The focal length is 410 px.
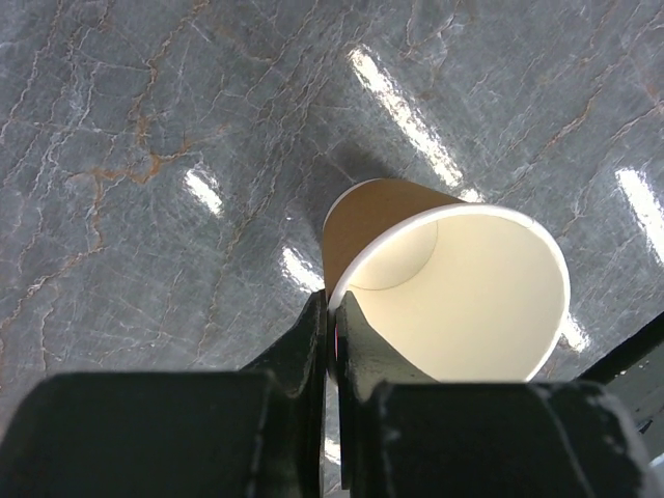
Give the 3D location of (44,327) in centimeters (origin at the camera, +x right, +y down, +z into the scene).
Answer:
(-15.1, 3.9, 20.6)

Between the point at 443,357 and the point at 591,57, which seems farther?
the point at 591,57

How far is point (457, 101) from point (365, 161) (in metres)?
0.053

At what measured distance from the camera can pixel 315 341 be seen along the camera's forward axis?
0.096 metres

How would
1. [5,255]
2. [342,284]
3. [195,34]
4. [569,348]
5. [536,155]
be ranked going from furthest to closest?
[569,348] → [536,155] → [5,255] → [195,34] → [342,284]

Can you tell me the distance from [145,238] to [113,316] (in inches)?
1.92

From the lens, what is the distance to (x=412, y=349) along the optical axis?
183 millimetres

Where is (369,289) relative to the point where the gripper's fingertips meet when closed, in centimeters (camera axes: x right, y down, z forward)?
(1.9, 0.3, 7.6)

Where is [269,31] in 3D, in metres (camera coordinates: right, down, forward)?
(-0.030, -0.094, 0.173)

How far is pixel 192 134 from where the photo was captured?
0.184 metres

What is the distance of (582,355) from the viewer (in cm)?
28.6

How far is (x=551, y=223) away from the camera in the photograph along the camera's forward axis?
0.779 ft

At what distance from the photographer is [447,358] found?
17.4 centimetres

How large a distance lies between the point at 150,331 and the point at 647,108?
0.971 feet

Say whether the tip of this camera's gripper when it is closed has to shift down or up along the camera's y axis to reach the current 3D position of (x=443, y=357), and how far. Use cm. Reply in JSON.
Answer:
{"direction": "down", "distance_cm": 2.7}

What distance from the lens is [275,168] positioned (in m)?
0.196

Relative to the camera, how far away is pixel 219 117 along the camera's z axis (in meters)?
0.183

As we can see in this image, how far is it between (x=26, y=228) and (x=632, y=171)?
0.321 metres

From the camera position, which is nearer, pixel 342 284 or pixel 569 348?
pixel 342 284

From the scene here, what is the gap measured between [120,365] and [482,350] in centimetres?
19.0

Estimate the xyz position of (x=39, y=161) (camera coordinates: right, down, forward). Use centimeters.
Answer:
(-13.1, -3.9, 17.6)

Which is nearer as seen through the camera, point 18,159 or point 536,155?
point 18,159

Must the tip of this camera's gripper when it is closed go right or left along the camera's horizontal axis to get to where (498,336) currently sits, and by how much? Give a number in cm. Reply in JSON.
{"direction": "right", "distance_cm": 6.8}

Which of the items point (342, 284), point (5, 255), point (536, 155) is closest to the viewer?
point (342, 284)

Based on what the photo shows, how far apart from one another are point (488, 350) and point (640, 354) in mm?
213

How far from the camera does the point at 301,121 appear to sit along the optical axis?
7.48 inches

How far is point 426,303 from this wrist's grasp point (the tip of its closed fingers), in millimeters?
73
